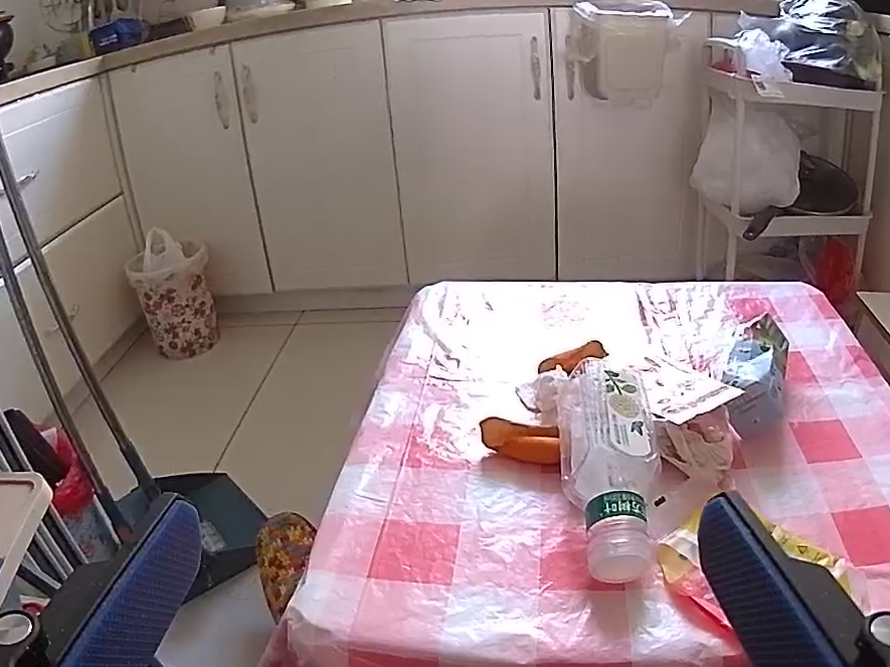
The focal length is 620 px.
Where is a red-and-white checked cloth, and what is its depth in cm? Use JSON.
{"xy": [448, 622], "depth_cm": 34.4}
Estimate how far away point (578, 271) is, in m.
1.512
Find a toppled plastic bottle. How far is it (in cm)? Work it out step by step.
Location: (609, 450)
Edge pixels: (563, 474), (657, 468)
Span in pixels = sqrt((657 - 563)^2 + (474 - 468)^2) = 94 px
Actual span: about 6.3 cm
Depth = focal length * actual span / span in pixels = 620 * 6.3 / 94 = 41.6 cm
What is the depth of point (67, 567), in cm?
57.1
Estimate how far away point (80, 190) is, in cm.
132.1
